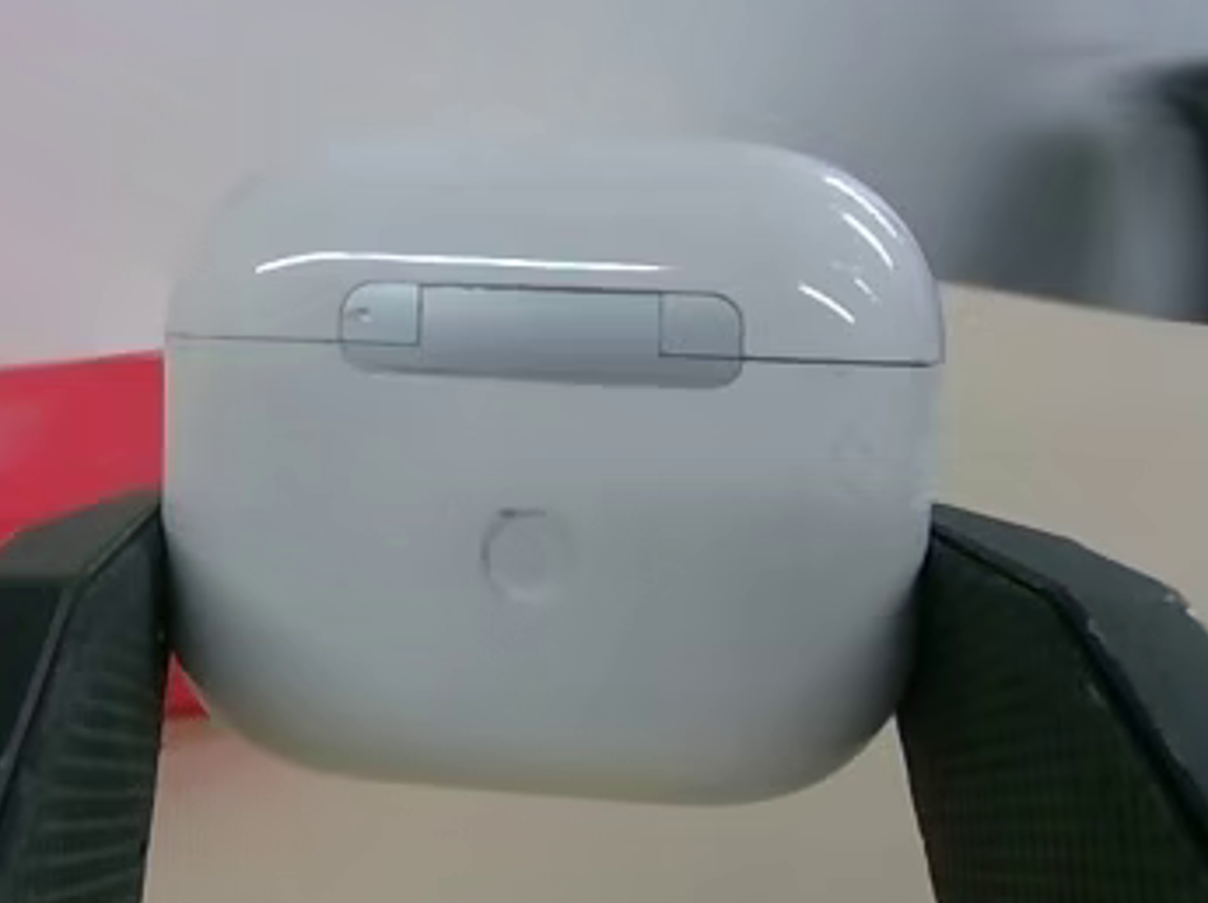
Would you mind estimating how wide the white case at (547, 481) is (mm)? 51 mm
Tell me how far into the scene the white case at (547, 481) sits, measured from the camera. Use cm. 8.9 cm
